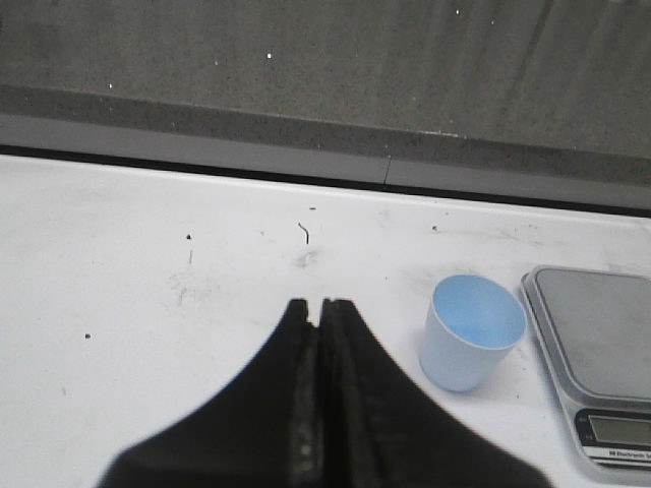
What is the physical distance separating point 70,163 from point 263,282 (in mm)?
295

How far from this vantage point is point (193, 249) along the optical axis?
0.52 m

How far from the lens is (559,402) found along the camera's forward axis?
1.435ft

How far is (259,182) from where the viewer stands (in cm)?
61.8

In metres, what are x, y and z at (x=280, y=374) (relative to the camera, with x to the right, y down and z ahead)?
(-0.008, 0.026, 0.085)

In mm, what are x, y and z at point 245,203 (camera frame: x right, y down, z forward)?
(-95, -21, 586)

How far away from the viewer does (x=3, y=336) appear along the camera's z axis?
16.57 inches

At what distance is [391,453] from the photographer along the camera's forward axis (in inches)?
2.42

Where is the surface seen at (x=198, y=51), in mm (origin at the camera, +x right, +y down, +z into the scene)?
(-145, -194, 571)

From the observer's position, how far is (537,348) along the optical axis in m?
0.48

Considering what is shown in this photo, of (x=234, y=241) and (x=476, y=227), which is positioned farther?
(x=476, y=227)

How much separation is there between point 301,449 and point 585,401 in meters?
0.42

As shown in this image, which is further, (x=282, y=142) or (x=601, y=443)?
(x=282, y=142)

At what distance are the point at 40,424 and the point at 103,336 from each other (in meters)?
0.08

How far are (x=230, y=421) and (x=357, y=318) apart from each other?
0.156ft

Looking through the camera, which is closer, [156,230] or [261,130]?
[156,230]

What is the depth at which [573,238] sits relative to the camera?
609 mm

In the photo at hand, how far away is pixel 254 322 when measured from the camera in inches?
18.21

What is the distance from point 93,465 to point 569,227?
56.2 cm

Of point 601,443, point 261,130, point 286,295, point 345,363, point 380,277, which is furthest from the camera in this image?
point 261,130

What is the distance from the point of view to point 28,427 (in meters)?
0.37

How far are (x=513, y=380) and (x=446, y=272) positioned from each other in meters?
0.13

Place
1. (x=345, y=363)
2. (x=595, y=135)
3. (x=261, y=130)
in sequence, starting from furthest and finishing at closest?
(x=595, y=135), (x=261, y=130), (x=345, y=363)
